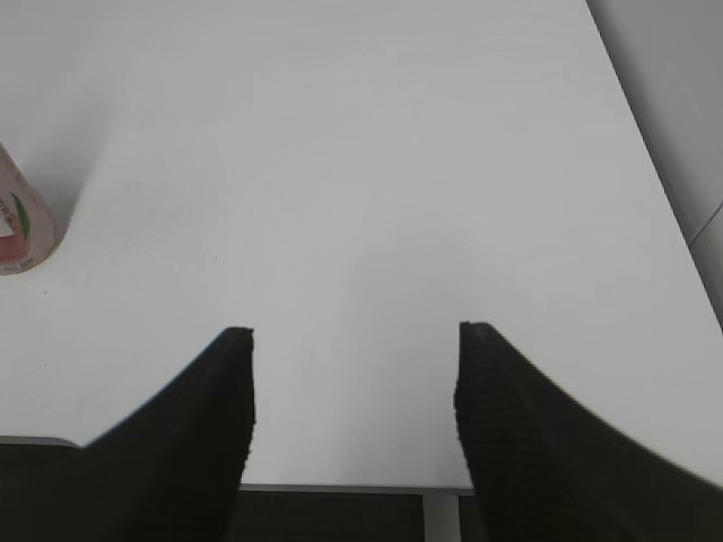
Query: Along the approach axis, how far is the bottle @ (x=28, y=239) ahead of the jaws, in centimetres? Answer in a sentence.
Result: Only counting the approach direction, the bottle @ (x=28, y=239) is forward of the fingertip plane by 26.8 centimetres.
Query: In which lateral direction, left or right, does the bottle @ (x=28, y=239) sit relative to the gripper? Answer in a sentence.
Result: To bring the tool in line with the bottle @ (x=28, y=239), nudge it left.
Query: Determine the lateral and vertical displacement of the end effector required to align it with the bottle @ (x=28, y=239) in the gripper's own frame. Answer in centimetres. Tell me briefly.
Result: Shift 22.7 centimetres to the left and 8.3 centimetres down.
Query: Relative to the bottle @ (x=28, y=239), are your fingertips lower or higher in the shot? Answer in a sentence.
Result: The fingertips are lower in the shot.
